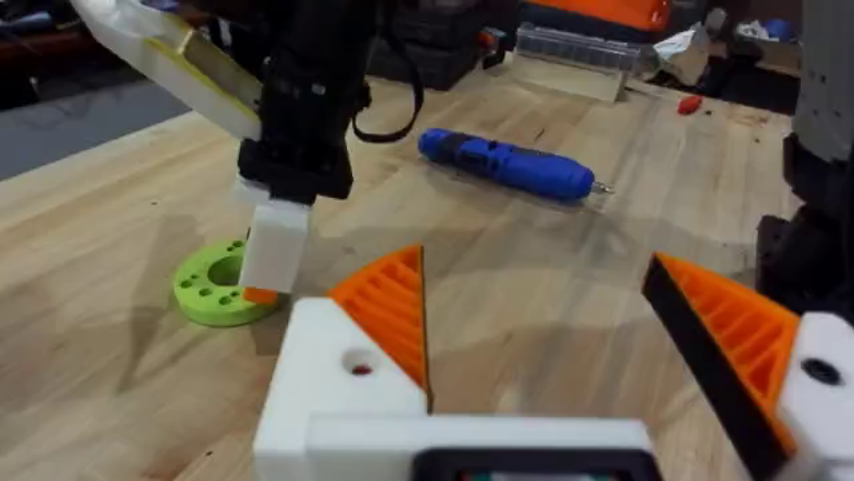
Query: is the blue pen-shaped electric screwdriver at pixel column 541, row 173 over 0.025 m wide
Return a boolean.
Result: true
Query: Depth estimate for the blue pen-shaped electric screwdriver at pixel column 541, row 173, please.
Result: about 0.526 m
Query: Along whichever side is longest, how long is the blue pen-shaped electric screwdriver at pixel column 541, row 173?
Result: about 0.233 m
